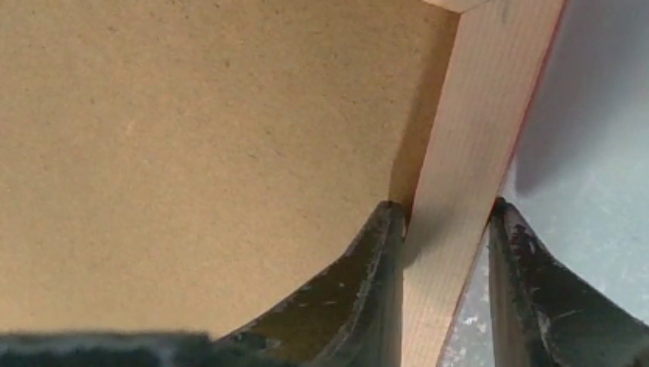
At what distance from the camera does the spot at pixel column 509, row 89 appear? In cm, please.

Roughly 12.4 centimeters.

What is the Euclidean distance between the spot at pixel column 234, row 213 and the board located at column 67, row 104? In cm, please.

Estimated: 5.1 centimeters.

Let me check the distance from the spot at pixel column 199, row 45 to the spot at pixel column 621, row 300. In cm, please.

Approximately 11.5 centimeters.

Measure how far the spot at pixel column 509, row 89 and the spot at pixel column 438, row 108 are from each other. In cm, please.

Somewhere around 1.6 centimeters.

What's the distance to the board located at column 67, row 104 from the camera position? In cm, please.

I'd say 18.6 centimeters.

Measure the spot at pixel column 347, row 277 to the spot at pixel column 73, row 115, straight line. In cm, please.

About 11.4 centimeters, straight-line.

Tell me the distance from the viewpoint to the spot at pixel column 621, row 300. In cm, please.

It's roughly 15.2 centimeters from the lens.

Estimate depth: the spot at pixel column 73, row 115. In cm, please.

Roughly 18.7 centimeters from the viewpoint.

